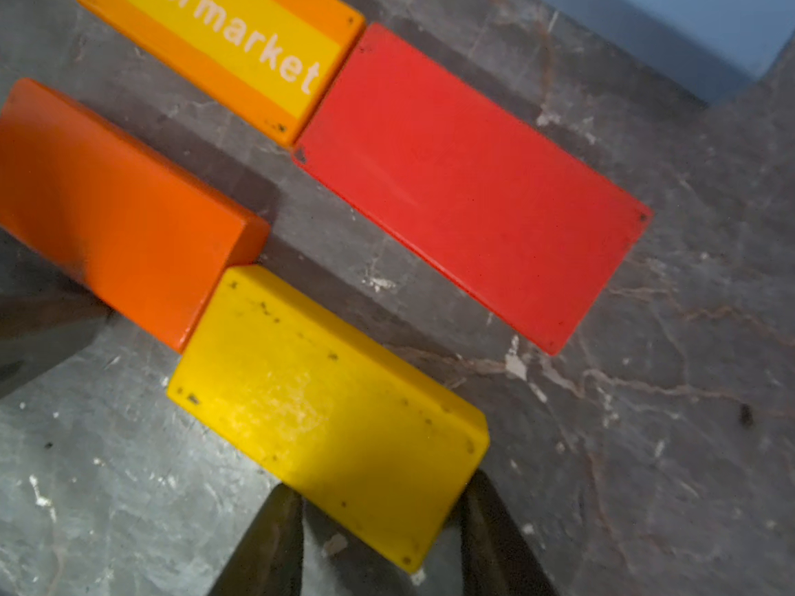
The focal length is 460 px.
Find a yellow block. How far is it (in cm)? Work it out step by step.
Pixel: (329, 407)
Edges: (196, 328), (457, 500)
Span in pixels = sqrt((457 - 196)^2 + (500 - 328)^2) = 313 px
Actual span ≈ 6.0 cm
Depth = focal length * actual span / span in pixels = 460 * 6.0 / 313 = 8.8 cm
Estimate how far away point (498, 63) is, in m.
0.096
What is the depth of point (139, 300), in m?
0.098
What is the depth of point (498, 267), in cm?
8.3
